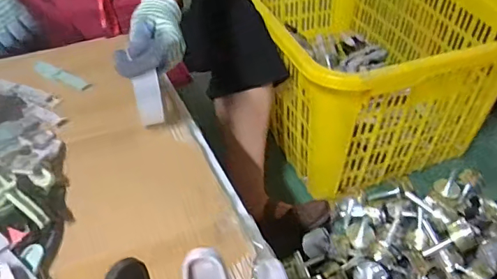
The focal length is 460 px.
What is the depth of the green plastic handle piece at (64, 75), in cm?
71.3
